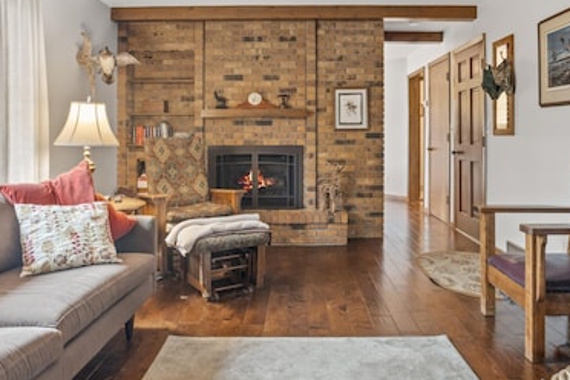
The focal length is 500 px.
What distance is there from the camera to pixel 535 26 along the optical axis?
152 inches

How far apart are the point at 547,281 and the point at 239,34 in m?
3.95

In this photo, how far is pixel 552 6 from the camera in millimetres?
3580

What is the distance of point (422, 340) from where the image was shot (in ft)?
8.75

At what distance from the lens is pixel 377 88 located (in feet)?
17.5

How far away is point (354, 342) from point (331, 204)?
2.67 m

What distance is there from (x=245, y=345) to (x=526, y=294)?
1.43m

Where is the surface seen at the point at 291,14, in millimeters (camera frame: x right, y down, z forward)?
(72, -1821, 5022)

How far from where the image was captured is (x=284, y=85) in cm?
532

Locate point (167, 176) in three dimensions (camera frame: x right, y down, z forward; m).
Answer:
(-0.98, -0.11, 4.14)

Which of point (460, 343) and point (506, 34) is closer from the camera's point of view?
point (460, 343)

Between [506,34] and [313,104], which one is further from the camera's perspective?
[313,104]

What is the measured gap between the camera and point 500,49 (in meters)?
4.50

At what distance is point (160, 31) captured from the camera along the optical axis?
531cm

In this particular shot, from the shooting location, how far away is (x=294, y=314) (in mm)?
3101

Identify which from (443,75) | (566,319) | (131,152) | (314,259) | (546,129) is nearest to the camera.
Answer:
(566,319)

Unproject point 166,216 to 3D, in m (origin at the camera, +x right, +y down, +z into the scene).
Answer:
(-0.90, 0.20, 3.78)

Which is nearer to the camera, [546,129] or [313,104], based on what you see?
[546,129]

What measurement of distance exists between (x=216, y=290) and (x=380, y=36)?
10.9 ft

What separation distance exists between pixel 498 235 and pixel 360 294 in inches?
74.9

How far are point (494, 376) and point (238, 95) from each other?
3.84 m

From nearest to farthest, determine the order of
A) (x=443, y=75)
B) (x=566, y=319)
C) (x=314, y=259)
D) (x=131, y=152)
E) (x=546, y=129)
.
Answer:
(x=566, y=319)
(x=546, y=129)
(x=314, y=259)
(x=131, y=152)
(x=443, y=75)

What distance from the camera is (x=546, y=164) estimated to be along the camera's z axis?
148 inches
